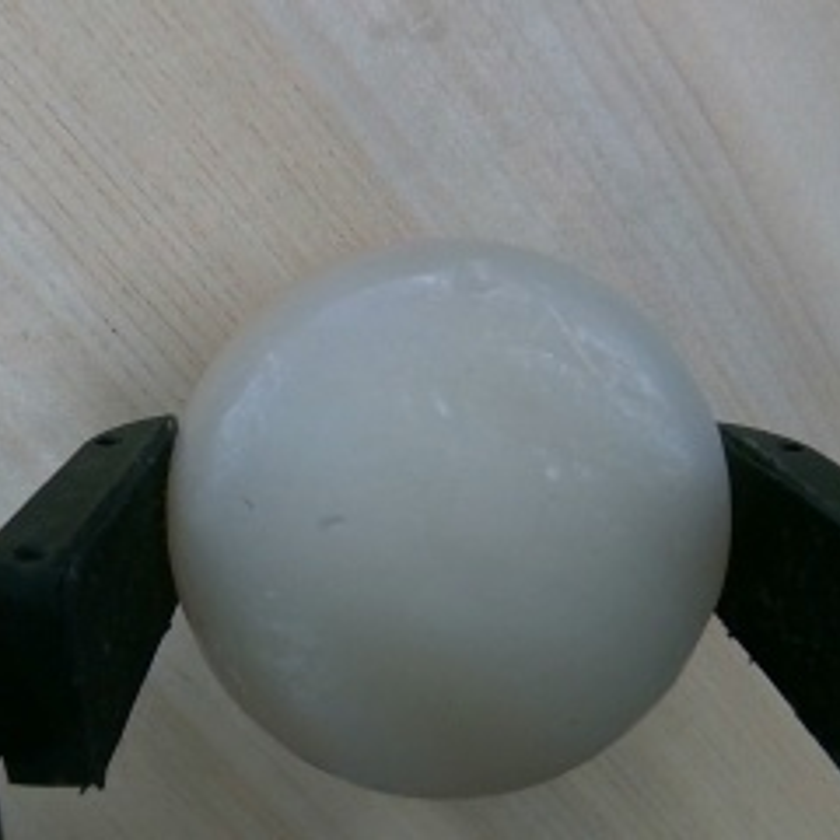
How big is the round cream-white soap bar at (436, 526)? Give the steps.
Actual span ≈ 5.8 cm
Edges: (249, 714), (642, 321)
Span in the image = √((642 - 249)² + (714 - 321)²) = 556 px
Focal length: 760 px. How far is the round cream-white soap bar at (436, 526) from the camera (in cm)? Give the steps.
Depth = focal length · actual span / span in the image = 760 · 5.8 / 556 = 7.9 cm
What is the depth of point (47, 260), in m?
0.11
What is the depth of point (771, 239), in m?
0.13
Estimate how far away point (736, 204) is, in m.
0.13
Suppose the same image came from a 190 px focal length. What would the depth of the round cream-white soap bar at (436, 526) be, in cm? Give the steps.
Depth = focal length · actual span / span in the image = 190 · 5.8 / 556 = 2.0 cm
